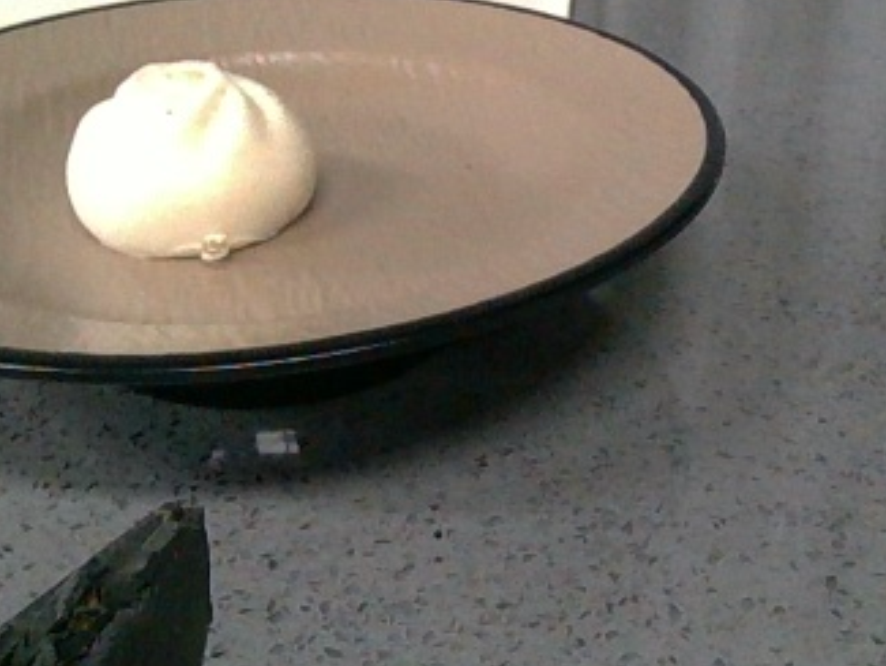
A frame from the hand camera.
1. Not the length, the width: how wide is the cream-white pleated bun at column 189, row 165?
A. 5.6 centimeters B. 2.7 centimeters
A
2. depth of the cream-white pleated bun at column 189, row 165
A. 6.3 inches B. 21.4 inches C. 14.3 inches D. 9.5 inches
D
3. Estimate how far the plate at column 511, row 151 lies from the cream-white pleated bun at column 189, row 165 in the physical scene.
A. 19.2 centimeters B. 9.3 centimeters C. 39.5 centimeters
B
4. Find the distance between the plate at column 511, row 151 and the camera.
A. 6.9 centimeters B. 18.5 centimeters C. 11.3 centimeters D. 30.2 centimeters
D
